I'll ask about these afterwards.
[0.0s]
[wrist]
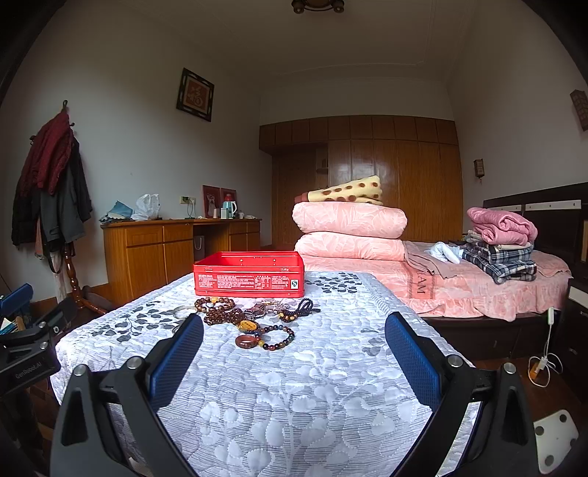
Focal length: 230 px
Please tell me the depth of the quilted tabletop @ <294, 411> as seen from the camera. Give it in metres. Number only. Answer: 0.16
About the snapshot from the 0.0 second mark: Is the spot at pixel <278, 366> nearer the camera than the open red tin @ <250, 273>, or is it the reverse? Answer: spot at pixel <278, 366>
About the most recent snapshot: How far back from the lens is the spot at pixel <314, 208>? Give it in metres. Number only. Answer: 1.27
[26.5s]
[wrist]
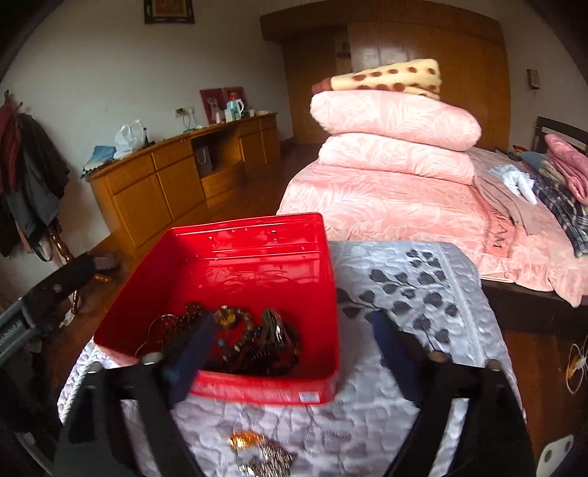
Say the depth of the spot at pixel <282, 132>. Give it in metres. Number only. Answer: 3.45
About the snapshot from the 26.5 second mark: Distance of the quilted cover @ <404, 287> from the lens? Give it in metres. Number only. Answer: 0.26
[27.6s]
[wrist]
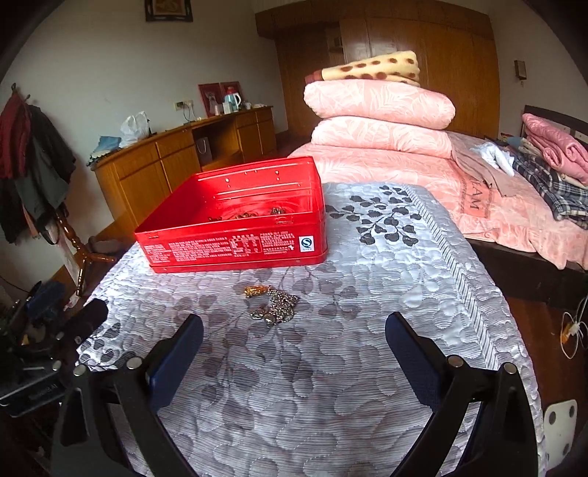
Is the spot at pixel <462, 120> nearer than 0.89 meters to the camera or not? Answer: No.
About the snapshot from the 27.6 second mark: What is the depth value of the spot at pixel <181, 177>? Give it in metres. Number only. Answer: 1.61
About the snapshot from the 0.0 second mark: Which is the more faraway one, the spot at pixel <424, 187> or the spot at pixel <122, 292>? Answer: spot at pixel <424, 187>
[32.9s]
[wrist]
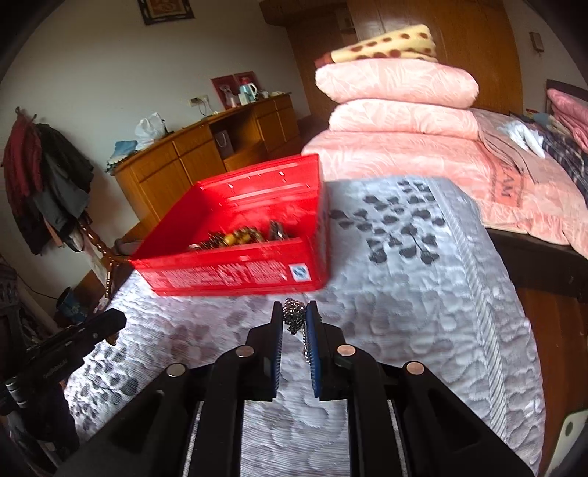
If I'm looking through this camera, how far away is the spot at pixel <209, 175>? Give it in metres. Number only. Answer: 1.71
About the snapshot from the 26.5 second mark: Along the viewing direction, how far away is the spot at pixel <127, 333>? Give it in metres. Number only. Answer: 0.20
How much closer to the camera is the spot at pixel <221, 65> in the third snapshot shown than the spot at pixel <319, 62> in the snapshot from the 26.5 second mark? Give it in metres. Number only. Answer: 0.68
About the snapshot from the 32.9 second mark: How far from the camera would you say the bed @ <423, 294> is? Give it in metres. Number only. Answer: 0.19
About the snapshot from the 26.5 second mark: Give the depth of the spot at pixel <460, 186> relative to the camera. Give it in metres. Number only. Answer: 0.64
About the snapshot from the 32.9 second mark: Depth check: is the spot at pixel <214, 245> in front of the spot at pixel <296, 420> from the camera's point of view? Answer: No.
